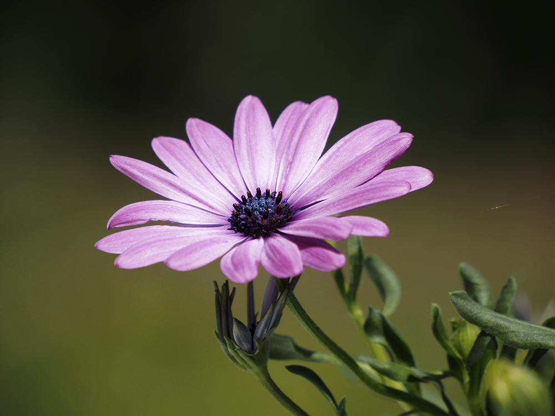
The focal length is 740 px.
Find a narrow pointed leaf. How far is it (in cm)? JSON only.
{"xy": [401, 371], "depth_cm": 12.9}
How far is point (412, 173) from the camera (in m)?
0.122
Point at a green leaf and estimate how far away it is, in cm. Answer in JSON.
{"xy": [295, 351], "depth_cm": 14.0}
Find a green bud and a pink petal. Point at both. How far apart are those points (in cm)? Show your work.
Green bud: pixel (464, 337), depth: about 13.3 cm
Pink petal: pixel (152, 234), depth: about 12.5 cm
Offset across the image: about 5.8 cm
Depth offset = 13.3 - 12.5 = 0.8 cm
Distance = sqrt(offset across the image^2 + depth offset^2) = sqrt(5.8^2 + 0.8^2) = 5.9 cm
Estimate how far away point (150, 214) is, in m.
0.132
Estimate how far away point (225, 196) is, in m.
0.150
